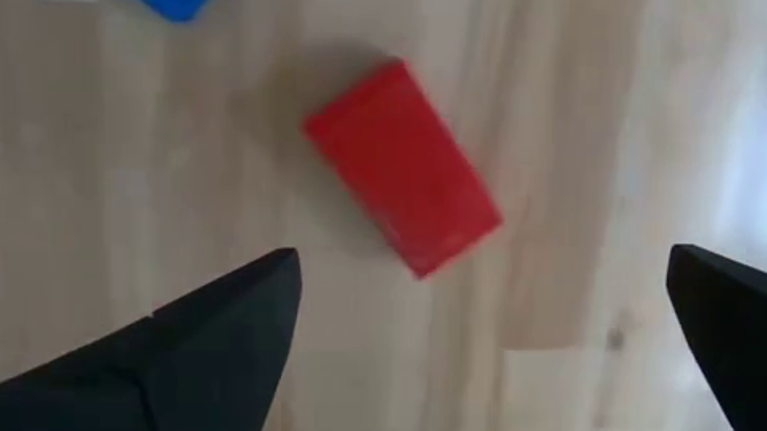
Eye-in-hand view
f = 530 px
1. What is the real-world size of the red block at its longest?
about 6.0 cm
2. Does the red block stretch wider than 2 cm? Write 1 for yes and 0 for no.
1
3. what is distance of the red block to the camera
about 15.3 cm
